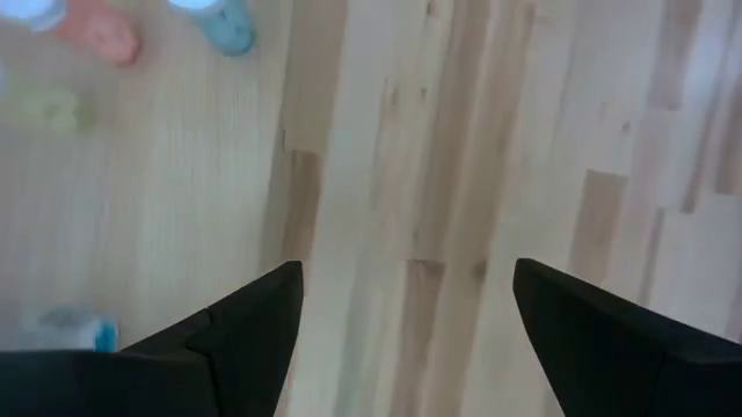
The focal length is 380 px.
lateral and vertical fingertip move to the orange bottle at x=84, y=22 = Left 13.6 centimetres, up 7.8 centimetres
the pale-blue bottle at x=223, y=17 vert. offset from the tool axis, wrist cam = Up 7.9 centimetres
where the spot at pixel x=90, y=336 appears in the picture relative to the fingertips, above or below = Below
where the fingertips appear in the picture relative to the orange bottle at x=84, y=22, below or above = Below
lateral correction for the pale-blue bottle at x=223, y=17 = Left
